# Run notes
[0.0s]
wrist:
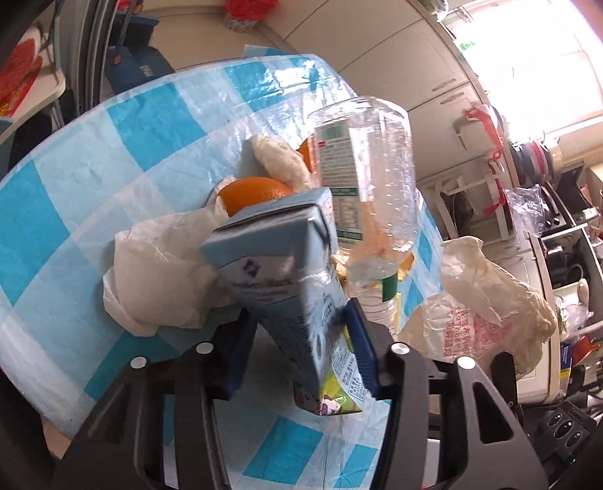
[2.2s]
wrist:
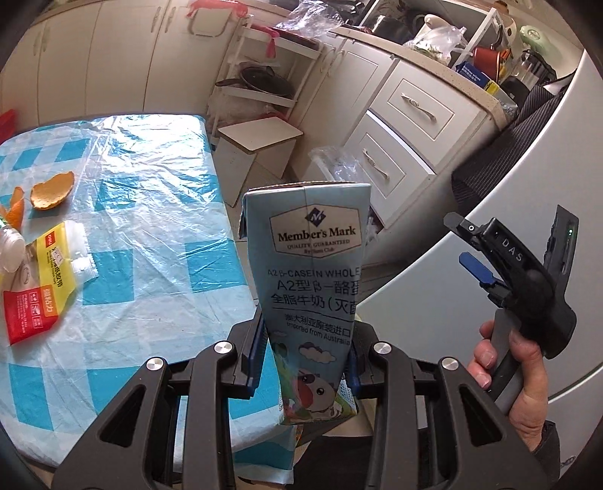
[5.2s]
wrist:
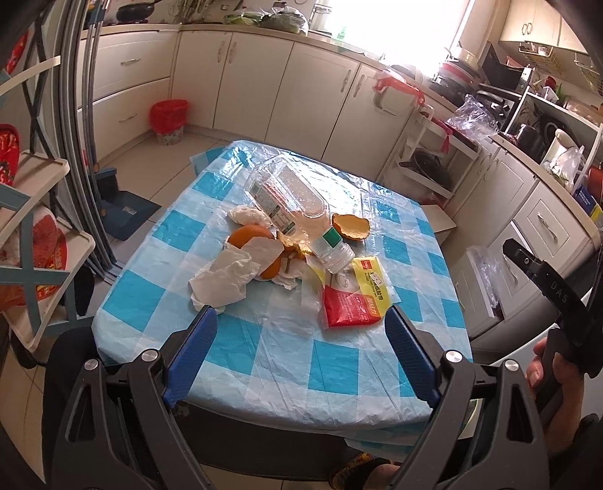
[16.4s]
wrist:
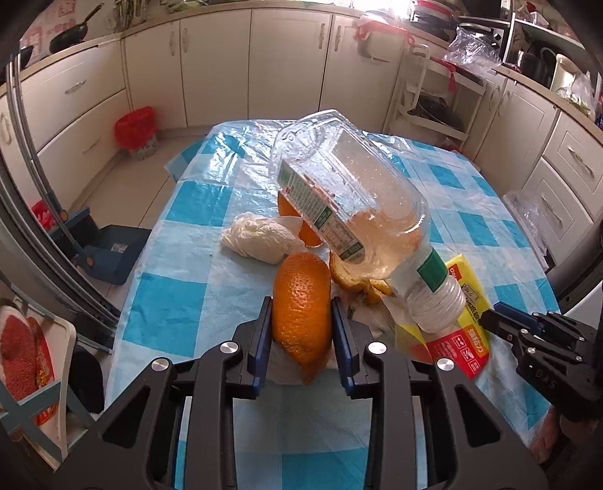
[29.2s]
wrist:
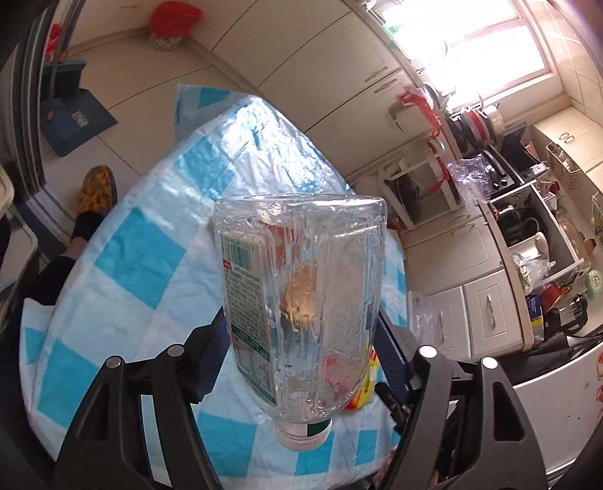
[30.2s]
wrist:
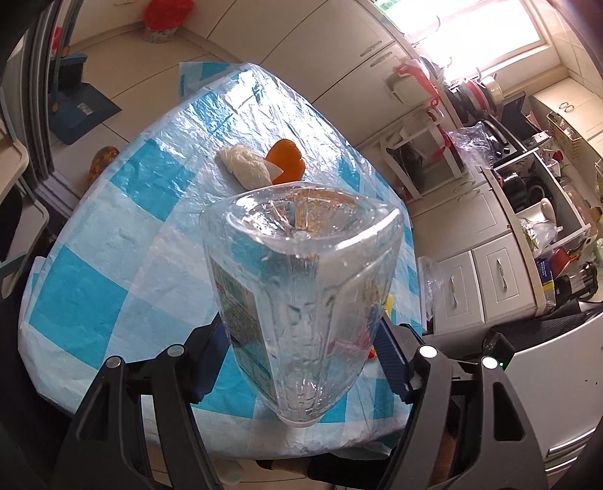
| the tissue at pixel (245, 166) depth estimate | 206 mm |
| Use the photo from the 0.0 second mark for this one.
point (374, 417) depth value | 186 mm |
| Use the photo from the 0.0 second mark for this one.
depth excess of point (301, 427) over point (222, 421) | 31 mm |
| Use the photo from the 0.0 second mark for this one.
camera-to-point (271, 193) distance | 124 mm |
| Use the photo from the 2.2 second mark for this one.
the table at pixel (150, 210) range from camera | 218 mm |
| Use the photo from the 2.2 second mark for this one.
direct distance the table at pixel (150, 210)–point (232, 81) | 862 mm |
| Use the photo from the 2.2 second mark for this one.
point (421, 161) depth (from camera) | 517 mm |
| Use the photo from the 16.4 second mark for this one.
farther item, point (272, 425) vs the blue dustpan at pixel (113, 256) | the blue dustpan at pixel (113, 256) |
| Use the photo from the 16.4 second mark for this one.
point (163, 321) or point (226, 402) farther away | point (163, 321) |
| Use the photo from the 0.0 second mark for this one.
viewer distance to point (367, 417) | 180 mm |
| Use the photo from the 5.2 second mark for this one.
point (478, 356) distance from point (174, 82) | 2265 mm |
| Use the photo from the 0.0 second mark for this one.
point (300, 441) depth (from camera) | 128 mm |
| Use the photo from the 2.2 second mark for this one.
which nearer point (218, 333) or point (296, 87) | point (218, 333) |
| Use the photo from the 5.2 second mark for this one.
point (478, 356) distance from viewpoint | 742 mm |
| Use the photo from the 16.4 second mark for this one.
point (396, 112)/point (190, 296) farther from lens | point (396, 112) |
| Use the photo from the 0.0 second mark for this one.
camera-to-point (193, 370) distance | 60 mm |
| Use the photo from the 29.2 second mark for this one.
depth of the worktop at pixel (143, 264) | 133 mm |
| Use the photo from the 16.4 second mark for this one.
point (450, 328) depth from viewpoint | 144 mm |
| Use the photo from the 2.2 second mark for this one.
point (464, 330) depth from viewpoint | 320 mm |
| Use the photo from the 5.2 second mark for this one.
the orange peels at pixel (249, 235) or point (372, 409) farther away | the orange peels at pixel (249, 235) |
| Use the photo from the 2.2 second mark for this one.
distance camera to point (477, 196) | 430 mm |
